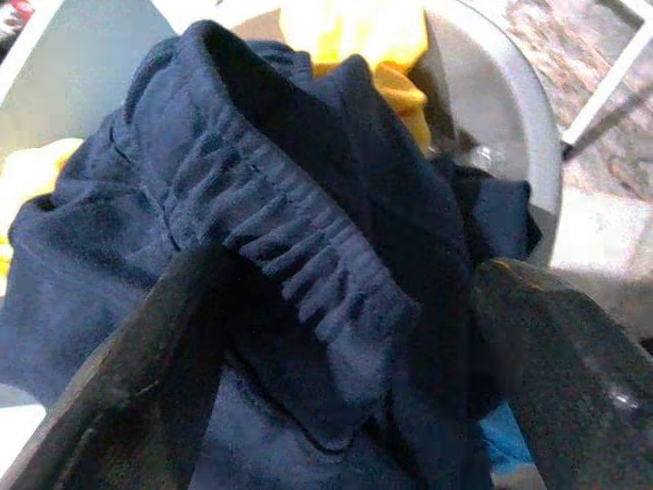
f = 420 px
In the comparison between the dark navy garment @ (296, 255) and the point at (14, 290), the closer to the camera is the dark navy garment @ (296, 255).
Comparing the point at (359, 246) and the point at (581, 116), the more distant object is the point at (581, 116).
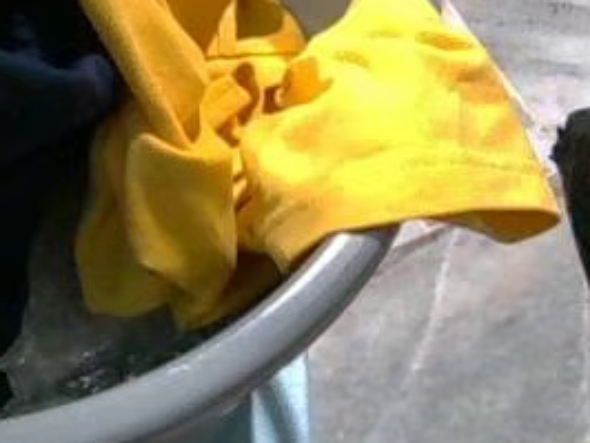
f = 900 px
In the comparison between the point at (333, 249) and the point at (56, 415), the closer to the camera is the point at (56, 415).
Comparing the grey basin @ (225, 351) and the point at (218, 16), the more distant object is the point at (218, 16).
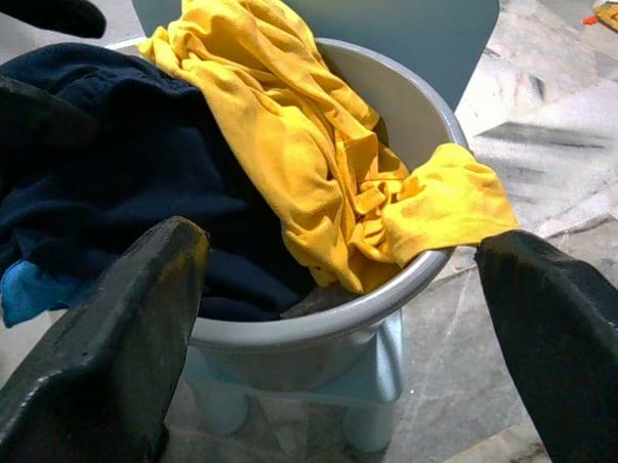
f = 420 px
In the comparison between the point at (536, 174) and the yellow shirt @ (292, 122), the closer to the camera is the yellow shirt @ (292, 122).
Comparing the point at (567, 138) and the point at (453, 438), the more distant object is the point at (567, 138).
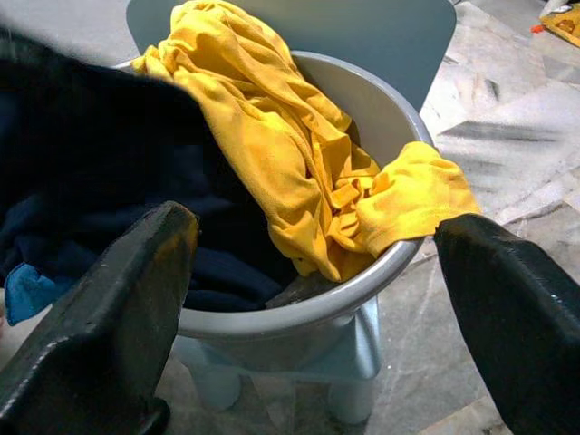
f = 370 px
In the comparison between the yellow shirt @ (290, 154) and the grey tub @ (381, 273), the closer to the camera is the grey tub.
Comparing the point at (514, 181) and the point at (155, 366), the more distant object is the point at (514, 181).
